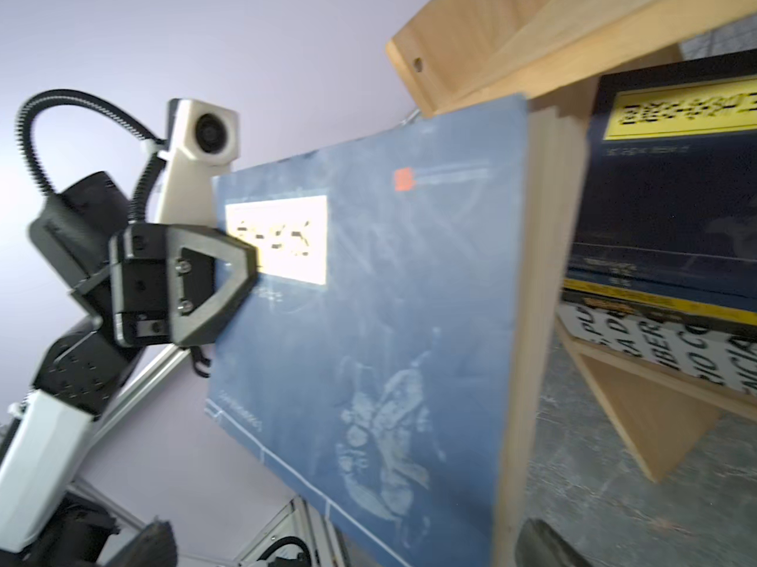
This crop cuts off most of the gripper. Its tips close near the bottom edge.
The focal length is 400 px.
- Across and up/down, how far is the small yellow label located at (732,104) from where the TCP is pointing?
- 22.8 cm to the right and 8.8 cm up should do it.
- Across and up/down, how far is the navy book located at (367,341) from where the TCP is pointing?
- 1.1 cm to the right and 1.1 cm up should do it.
- Would the gripper still be short of the small yellow label located at (732,104) after advancing 40 cm in the direction it points? Answer yes or no.
- No
